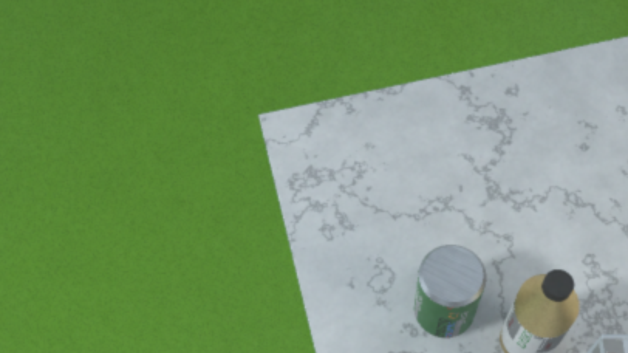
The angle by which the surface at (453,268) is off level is 0 degrees.
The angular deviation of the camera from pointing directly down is 31 degrees.
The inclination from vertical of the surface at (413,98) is 90 degrees.
